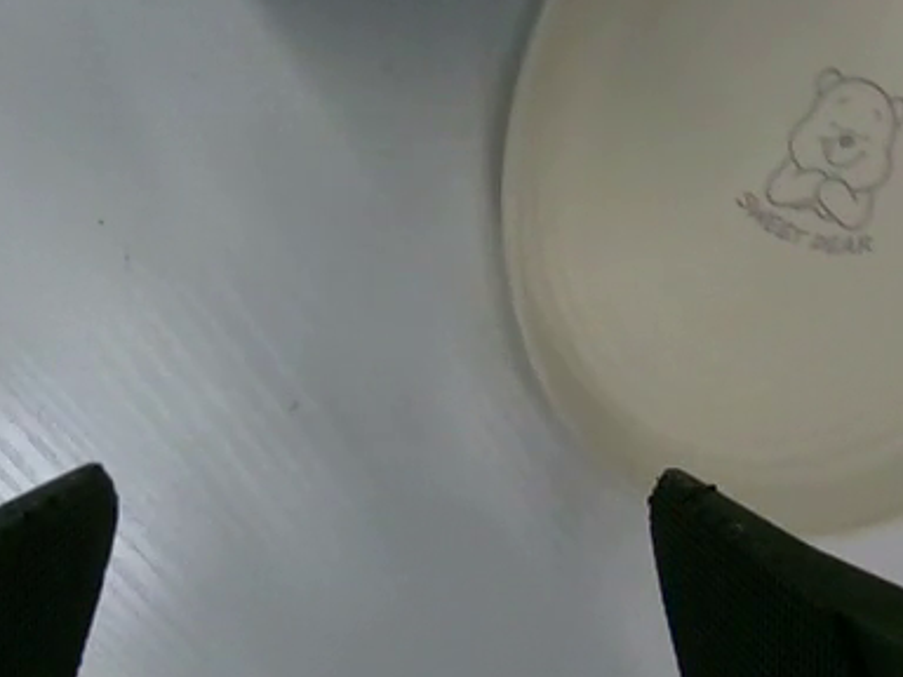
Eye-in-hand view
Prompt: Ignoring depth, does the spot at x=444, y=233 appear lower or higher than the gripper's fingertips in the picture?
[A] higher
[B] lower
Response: [A]

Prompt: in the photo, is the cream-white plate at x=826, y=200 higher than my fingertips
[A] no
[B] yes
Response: [B]

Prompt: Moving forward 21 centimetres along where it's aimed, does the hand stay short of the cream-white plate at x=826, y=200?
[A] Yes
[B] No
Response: [B]

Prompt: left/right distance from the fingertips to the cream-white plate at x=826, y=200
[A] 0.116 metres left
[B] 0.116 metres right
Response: [B]

